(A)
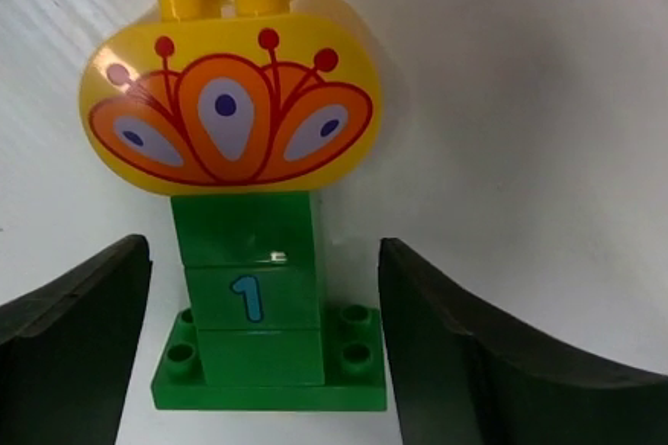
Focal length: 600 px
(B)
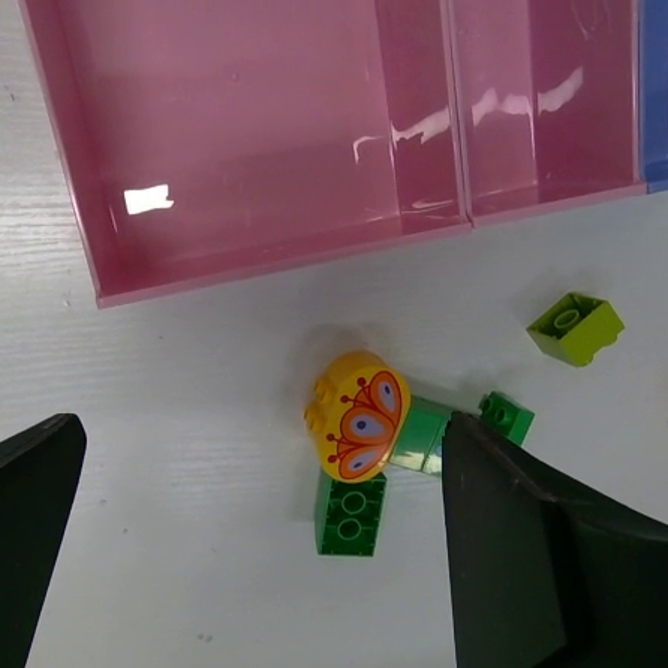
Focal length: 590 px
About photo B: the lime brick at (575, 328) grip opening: 0.04 meters.
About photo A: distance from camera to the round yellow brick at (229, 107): 0.12 meters.
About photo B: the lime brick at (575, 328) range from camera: 0.29 meters.
